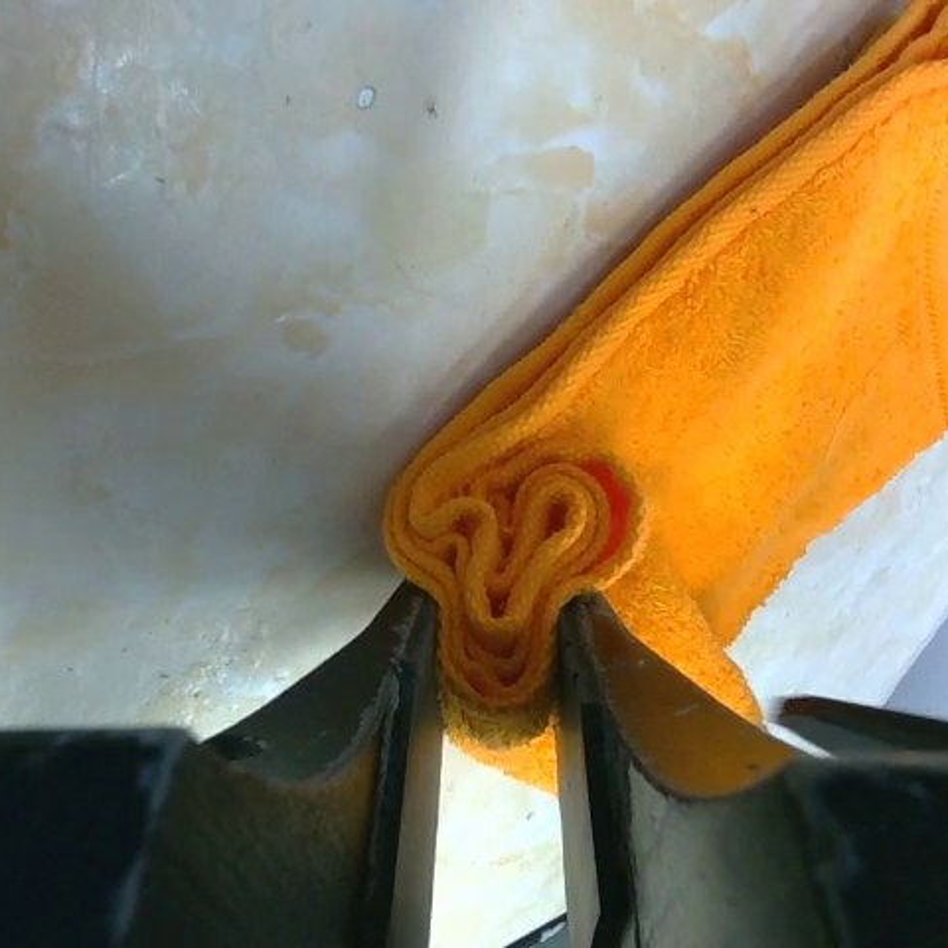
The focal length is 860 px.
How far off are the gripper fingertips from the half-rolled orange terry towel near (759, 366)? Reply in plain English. Looks like 0.065 meters.
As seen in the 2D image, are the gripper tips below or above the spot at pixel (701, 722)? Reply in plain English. In the 2D image, the gripper tips are above the spot at pixel (701, 722).
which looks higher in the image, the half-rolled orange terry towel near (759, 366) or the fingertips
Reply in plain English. In the image, the half-rolled orange terry towel near (759, 366) appears higher than the fingertips.
